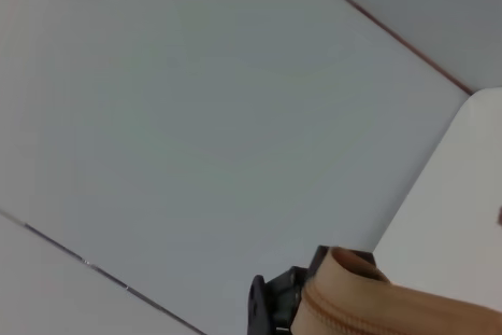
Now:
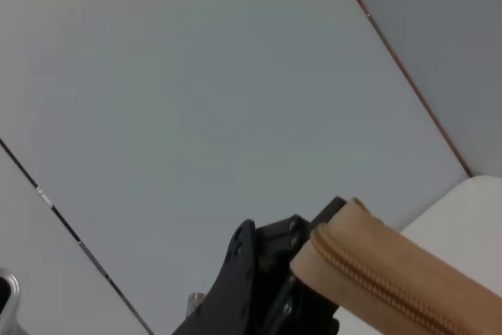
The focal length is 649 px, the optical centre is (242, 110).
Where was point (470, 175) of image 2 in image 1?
[470, 93]
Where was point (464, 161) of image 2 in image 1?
[462, 83]
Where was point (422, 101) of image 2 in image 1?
[402, 41]
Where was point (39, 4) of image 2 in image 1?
[8, 83]
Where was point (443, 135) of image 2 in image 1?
[432, 65]
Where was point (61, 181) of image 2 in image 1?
[89, 238]
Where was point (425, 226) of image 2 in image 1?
[444, 158]
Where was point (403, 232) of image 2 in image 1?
[426, 170]
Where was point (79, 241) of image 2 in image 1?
[126, 287]
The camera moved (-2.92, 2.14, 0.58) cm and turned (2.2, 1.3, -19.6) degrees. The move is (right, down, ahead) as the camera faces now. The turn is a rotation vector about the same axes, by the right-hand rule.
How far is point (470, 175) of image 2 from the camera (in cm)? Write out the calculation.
In image 1: (470, 93)
Lens distortion: small
Corrected for the turn = (470, 93) rotated by (-2.2, -1.3, 19.6) degrees = (443, 192)
Parallax in x = 443 − 470 = -27 px
Pixels from centre = 443 − 242 = 201 px
Depth = (focal length × move right − pixels from centre × move ahead) ÷ parallax = (649 × (-2.92) − 201 × 0.58) ÷ (-27) = (-1895.08 − 116.58) ÷ (-27) = -2011.66 ÷ (-27) = 74.5 cm
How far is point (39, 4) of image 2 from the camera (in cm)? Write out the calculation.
In image 1: (8, 83)
Lens distortion: small
Corrected for the turn = (8, 83) rotated by (-2.2, -1.3, 19.6) degrees = (11, 28)
Parallax in x = 11 − 39 = -28 px
Pixels from centre = 11 − 242 = -231 px
Depth = (focal length × move right − pixels from centre × move ahead) ÷ parallax = (649 × (-2.92) − (-231) × 0.58) ÷ (-28) = (-1895.08 − (-133.98)) ÷ (-28) = -1761.1 ÷ (-28) = 62.9 cm
